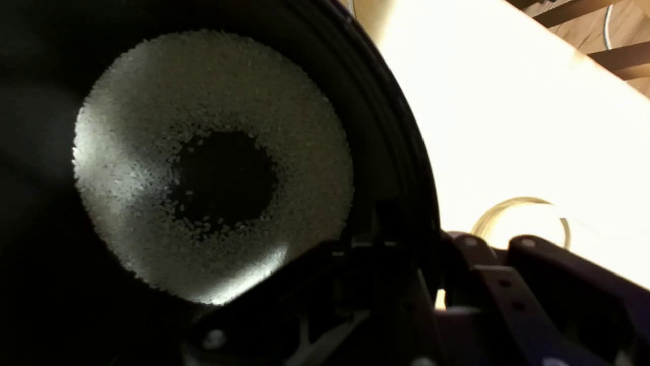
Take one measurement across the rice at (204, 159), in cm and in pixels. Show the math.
Real size ~ 14.7 cm
Edge pixels: (94, 224), (321, 92)
Size in pixels = sqrt((321 - 94)**2 + (224 - 92)**2) = 263 px
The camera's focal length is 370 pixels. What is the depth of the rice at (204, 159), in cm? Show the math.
Distance from the camera = focal length * real size / size in pixels = 370 * 14.7 / 263 = 20.7 cm
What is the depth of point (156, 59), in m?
0.190
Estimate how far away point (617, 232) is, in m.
0.526
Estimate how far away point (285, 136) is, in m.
0.203
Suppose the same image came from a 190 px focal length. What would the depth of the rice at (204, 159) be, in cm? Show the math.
Distance from the camera = focal length * real size / size in pixels = 190 * 14.7 / 263 = 10.6 cm
